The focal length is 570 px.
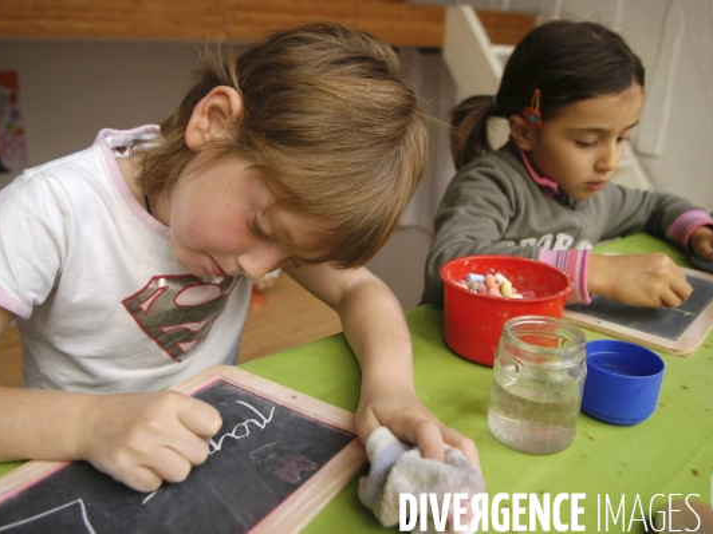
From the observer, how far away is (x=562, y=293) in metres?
0.66

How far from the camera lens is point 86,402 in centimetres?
47

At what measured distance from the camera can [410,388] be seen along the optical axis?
55 cm

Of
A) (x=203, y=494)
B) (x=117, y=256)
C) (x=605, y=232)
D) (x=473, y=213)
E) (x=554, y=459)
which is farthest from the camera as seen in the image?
(x=605, y=232)

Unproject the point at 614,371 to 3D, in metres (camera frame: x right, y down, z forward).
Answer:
(0.27, 0.11, 0.60)

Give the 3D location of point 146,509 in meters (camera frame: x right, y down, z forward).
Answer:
(-0.15, 0.17, 0.40)

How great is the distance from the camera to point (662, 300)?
78cm

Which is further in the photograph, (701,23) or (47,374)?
(701,23)

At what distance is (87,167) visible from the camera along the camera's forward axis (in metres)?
0.68

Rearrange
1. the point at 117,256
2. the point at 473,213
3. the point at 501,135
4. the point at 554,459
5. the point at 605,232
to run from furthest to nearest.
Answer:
the point at 501,135, the point at 605,232, the point at 473,213, the point at 117,256, the point at 554,459

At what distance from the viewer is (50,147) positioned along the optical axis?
1.98m

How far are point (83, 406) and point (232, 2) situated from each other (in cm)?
125

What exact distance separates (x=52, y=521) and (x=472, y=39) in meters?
1.87

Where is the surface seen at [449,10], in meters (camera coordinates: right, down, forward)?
(0.32, -0.89, 1.98)

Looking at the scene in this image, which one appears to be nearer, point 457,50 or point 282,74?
point 282,74

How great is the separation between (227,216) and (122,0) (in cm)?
94

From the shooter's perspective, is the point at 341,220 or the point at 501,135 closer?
the point at 341,220

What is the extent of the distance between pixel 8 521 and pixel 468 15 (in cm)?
193

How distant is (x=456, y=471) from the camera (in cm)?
39

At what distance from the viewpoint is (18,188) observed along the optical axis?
1.99 ft

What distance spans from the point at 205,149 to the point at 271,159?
9cm

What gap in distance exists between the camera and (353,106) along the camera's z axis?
552 mm

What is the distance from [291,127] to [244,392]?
0.26 metres
